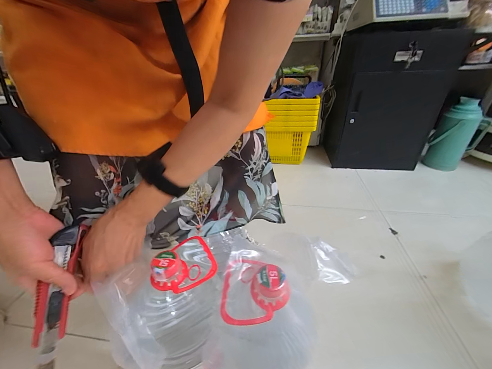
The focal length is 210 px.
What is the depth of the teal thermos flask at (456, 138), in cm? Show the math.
Edge pixels: (474, 98), (434, 169)
Real span ≈ 41.8 cm
Apparent span = sqrt((474 - 434)^2 + (169 - 98)^2) = 81 px
Depth = focal length * real span / apparent span = 210 * 41.8 / 81 = 108.4 cm
